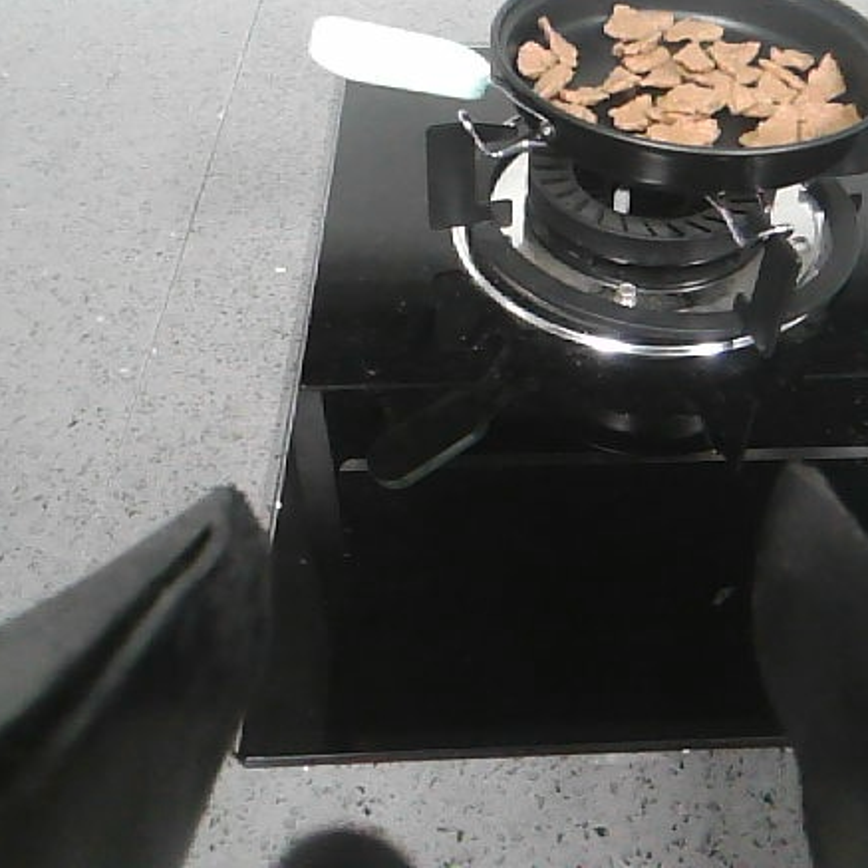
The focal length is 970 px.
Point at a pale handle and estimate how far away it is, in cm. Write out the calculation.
Pixel: (364, 52)
Opposite edges: (310, 41), (489, 77)
Apparent size = √((489 − 310)² + (77 − 41)²) = 183 px
Real size ≈ 6.3 cm
Distance = focal length × real size / apparent size = 970 × 6.3 / 183 = 33.4 cm
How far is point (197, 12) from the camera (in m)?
0.594
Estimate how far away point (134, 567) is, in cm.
8.9
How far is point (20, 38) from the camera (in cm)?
56.2
